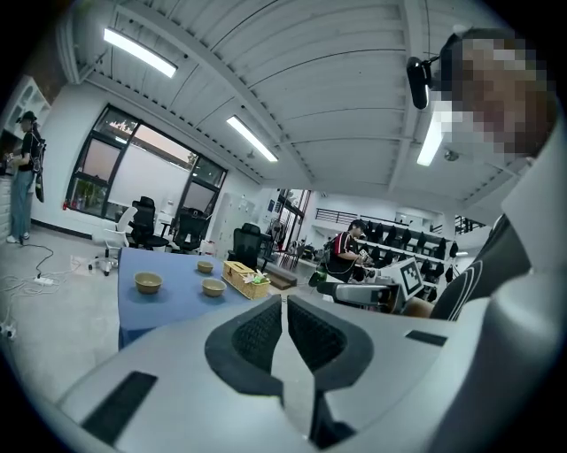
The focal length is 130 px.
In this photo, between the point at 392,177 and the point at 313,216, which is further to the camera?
the point at 313,216

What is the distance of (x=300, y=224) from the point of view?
5283 mm

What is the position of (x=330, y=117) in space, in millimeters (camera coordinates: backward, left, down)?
(-1481, -661, -1528)

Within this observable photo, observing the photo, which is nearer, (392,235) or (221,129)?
(392,235)

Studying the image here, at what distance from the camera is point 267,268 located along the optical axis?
309.5 centimetres

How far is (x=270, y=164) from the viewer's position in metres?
3.28

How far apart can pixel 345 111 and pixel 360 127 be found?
34.5cm

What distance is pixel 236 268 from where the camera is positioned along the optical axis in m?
0.73

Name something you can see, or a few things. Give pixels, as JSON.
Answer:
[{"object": "bowls", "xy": [148, 281]}]

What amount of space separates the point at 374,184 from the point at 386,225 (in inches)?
47.03

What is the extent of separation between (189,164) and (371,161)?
4.02 m

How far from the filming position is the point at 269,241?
429.4 cm

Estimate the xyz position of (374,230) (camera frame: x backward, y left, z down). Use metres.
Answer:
(-2.085, -1.621, 0.055)

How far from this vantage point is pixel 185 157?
2632mm

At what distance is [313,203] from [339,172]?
2683mm

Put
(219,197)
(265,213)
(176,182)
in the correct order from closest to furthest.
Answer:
(176,182), (219,197), (265,213)

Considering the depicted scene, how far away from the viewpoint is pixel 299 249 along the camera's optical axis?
3647mm

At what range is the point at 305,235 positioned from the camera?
5144 millimetres
